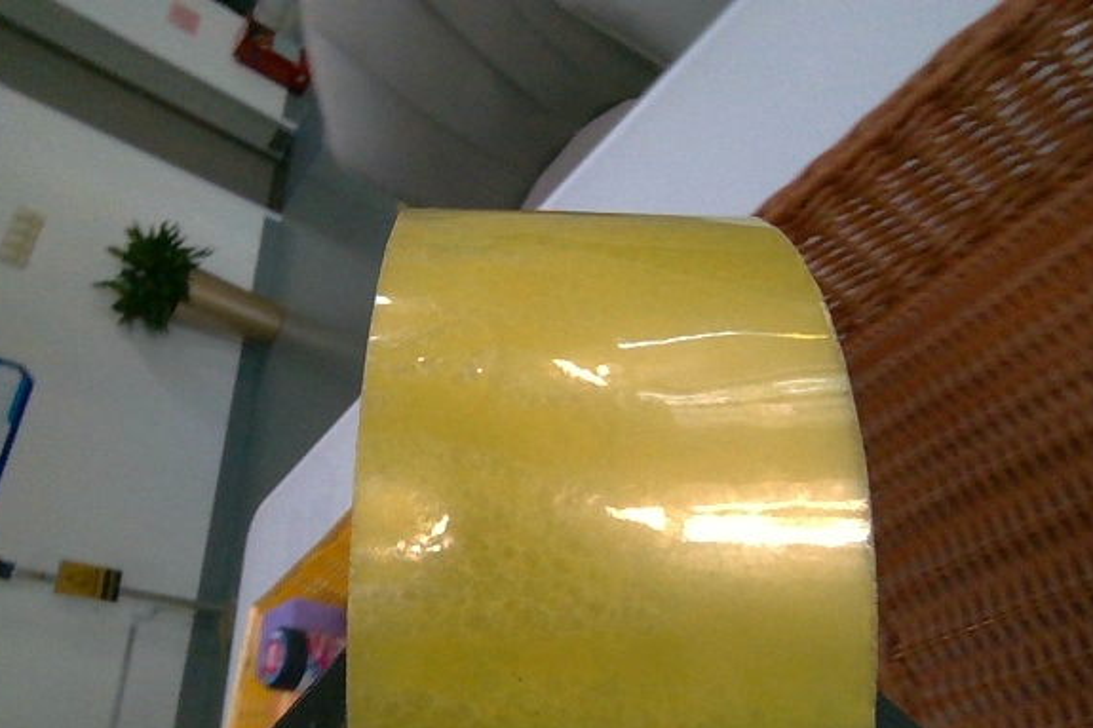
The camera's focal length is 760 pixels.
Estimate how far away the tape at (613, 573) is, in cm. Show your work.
Actual span ≈ 4.8 cm
Edges: (350, 561), (873, 561)
Apparent span = 873 - 350 = 523 px
Depth = focal length * actual span / apparent span = 760 * 4.8 / 523 = 7.0 cm
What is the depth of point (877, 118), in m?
0.28
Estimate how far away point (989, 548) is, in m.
0.26
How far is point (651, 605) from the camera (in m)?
0.07
